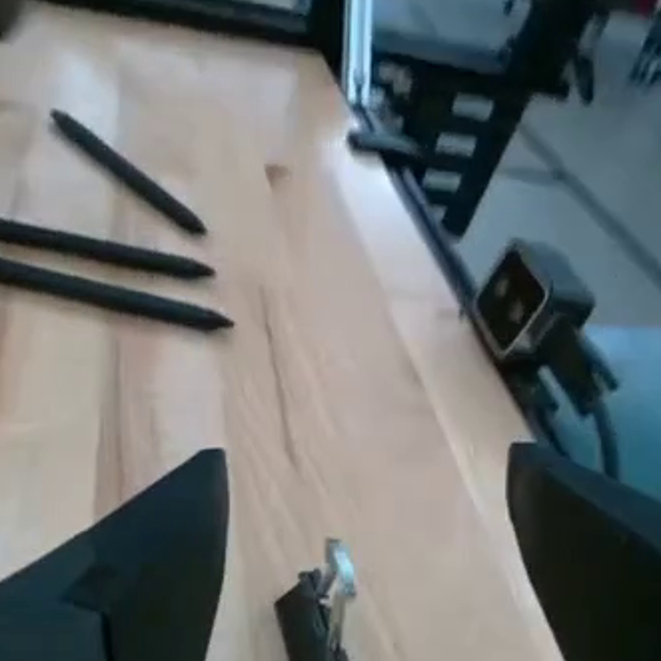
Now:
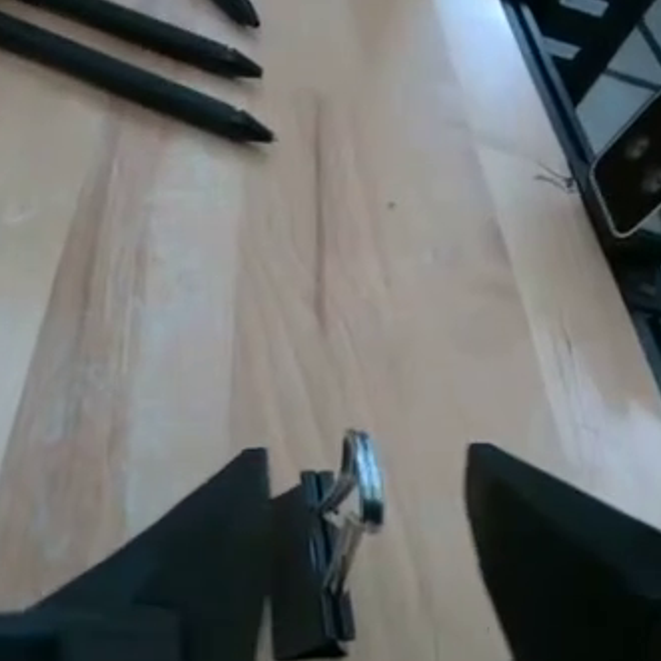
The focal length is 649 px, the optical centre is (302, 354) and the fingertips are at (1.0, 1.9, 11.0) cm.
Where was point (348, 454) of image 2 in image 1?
[329, 555]
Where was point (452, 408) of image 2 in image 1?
[398, 508]
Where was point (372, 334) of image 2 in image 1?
[332, 464]
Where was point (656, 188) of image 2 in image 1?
[518, 318]
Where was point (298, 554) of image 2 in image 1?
[306, 633]
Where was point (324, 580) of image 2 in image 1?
[327, 642]
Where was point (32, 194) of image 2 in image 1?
[66, 400]
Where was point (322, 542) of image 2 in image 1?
[321, 619]
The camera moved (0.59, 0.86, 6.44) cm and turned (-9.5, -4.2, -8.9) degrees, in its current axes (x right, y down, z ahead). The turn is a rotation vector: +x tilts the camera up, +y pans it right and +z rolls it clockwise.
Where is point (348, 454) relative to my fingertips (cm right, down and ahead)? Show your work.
Same point in image 1: (329, 555)
Lens distortion: small
Corrected for the turn = (329, 555) rotated by (9.5, 4.2, 8.9) degrees = (353, 448)
Parallax in y = 448 - 454 = -6 px, too small to triangulate
Depth by eye ≈ 9.8 cm
Right of the camera = (x - centre x) × depth / focal length = (348 - 302) × 9.8 / 649 = 0.7 cm
Down from the camera = (y - centre y) × depth / focal length = (454 - 354) × 9.8 / 649 = 1.5 cm
From the fingertips = (right, down, depth) - fingertips = (0.7, 1.5, 9.8) - (1.0, 1.9, 11.0) = (-0.3, -0.4, -1.2) cm
If I closed now, would that point be between the fingertips? yes
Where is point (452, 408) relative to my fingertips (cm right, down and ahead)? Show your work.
Same point in image 1: (398, 508)
Lens distortion: small
Corrected for the turn = (398, 508) rotated by (9.5, 4.2, 8.9) degrees = (427, 416)
Parallax in x = 427 - 452 = -25 px
Pixels from centre = 427 - 302 = 125 px
Depth = (focal length × move right - pixels from centre × move ahead) / parallax = (649 × 0.59 - 125 × 6.44) / (-25) = (382.91 - 805) / (-25) = -422.09 / (-25) = 16.9 cm
Right of the camera = (x - centre x) × depth / focal length = (452 - 302) × 16.9 / 649 = 3.9 cm
Down from the camera = (y - centre y) × depth / focal length = (408 - 354) × 16.9 / 649 = 1.4 cm
From the fingertips = (right, down, depth) - fingertips = (3.9, 1.4, 16.9) - (1.0, 1.9, 11.0) = (2.9, -0.5, 5.9) cm
If I closed now, would that point be between the fingertips? no
